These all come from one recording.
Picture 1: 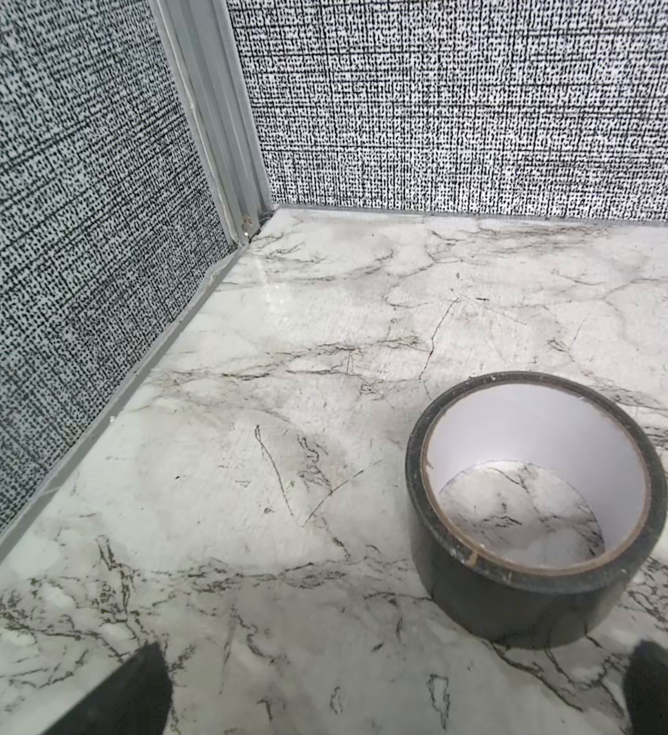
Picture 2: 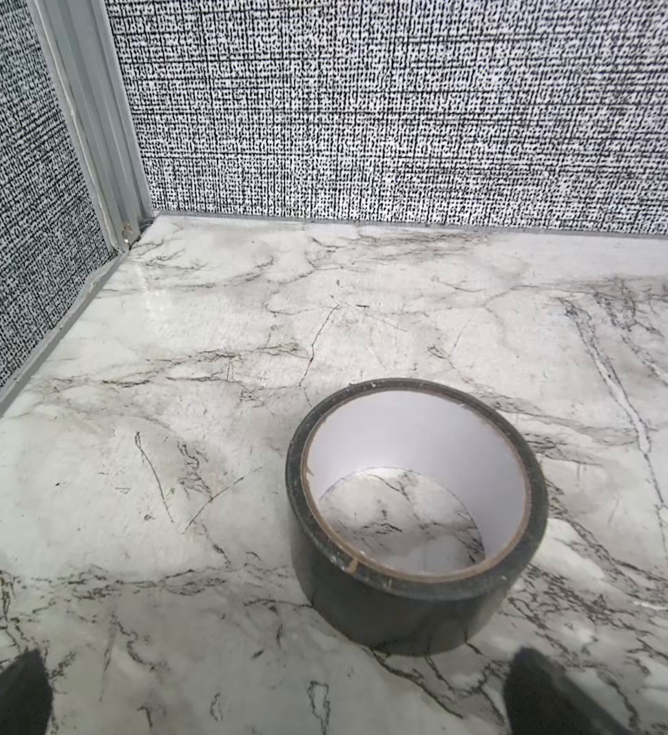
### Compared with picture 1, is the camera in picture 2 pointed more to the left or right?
right

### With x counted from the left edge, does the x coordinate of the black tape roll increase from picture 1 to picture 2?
no

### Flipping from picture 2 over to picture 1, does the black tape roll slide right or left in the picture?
right

